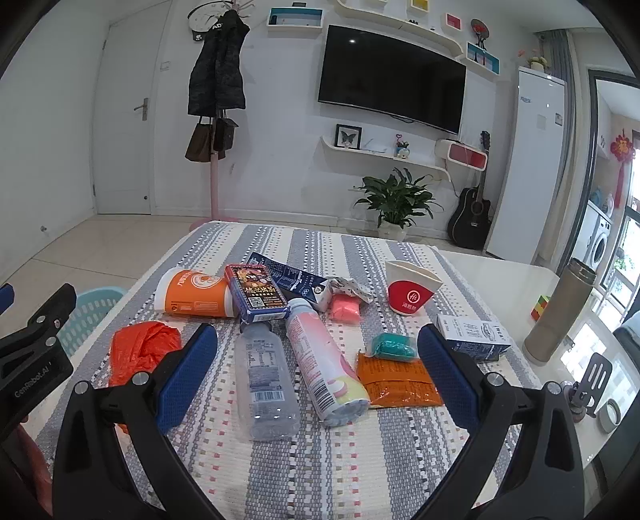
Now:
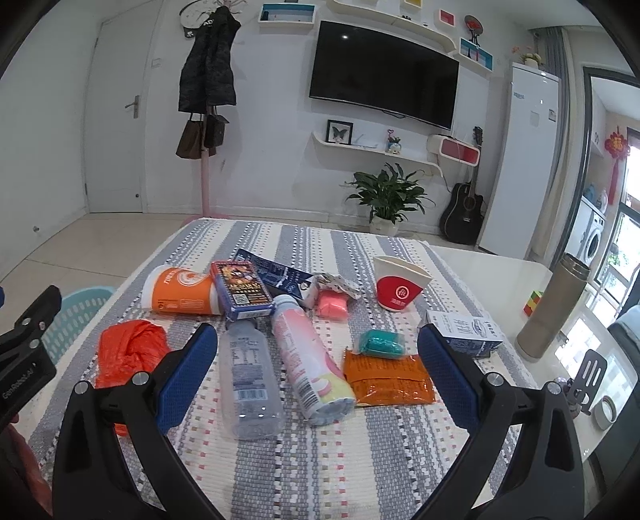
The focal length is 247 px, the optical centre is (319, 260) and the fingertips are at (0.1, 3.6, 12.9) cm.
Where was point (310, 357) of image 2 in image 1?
[325, 359]
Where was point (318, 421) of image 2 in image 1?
[332, 422]
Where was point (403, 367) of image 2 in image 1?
[415, 370]
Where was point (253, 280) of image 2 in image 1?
[267, 283]
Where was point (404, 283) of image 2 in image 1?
[415, 287]
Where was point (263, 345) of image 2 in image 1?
[278, 348]
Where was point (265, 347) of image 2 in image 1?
[280, 349]
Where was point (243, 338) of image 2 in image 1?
[258, 341]
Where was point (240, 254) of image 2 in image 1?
[254, 257]
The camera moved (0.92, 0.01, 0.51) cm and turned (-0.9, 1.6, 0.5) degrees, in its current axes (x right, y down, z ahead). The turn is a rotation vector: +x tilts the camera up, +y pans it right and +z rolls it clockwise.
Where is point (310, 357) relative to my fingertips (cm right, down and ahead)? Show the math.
Same point in image 1: (325, 359)
Lens distortion: small
With the camera's turn undone = (325, 359) rotated by (0.9, -1.6, -0.5) degrees = (319, 354)
Shift in x = 319 − 310 = 9 px, too small to triangulate
Estimated depth ≈ 22.4 cm
Right of the camera ≈ -0.9 cm
Down from the camera ≈ 9.3 cm
From the fingertips = (right, down, depth) − fingertips = (-0.9, 9.3, 22.4) − (0.1, 3.6, 12.9) = (-1.0, 5.7, 9.5) cm
Between the fingers? no
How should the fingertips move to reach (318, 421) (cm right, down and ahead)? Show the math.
Same point in image 1: (332, 422)
Lens distortion: too large to triangulate
Estimated depth ≈ 19.2 cm
Right of the camera ≈ -0.1 cm
Down from the camera ≈ 14.8 cm
From the fingertips = (right, down, depth) − fingertips = (-0.1, 14.8, 19.2) − (0.1, 3.6, 12.9) = (-0.2, 11.2, 6.3) cm
Between the fingers? no
